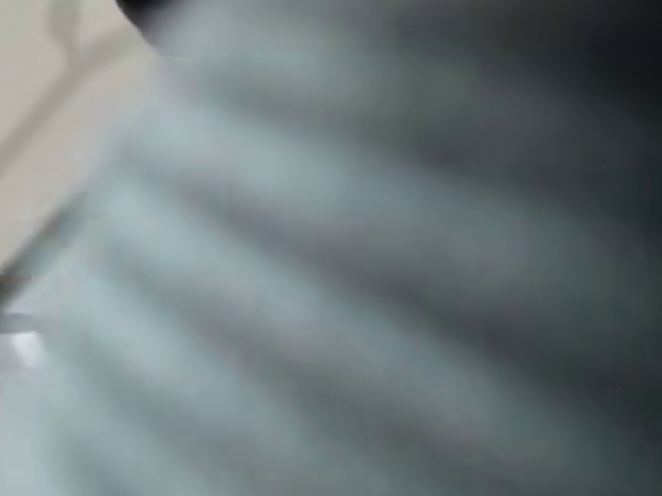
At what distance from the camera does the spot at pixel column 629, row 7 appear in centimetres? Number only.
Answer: 4
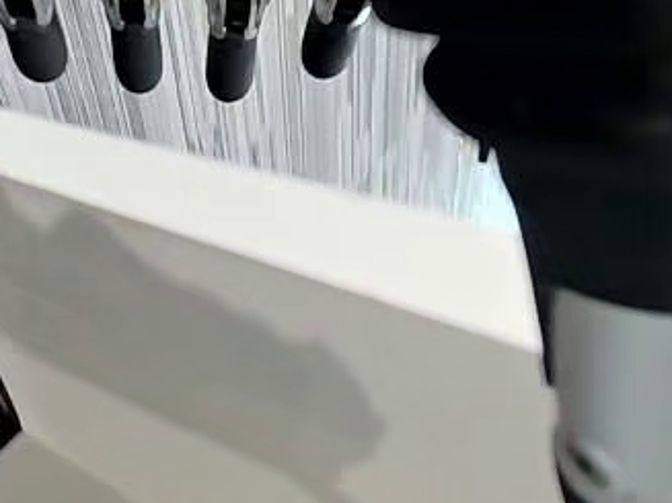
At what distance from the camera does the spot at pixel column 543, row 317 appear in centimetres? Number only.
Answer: 9
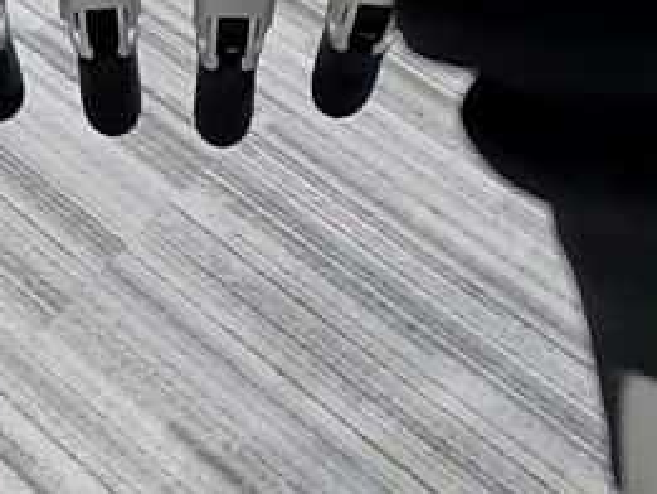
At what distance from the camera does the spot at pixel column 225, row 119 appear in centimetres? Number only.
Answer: 19
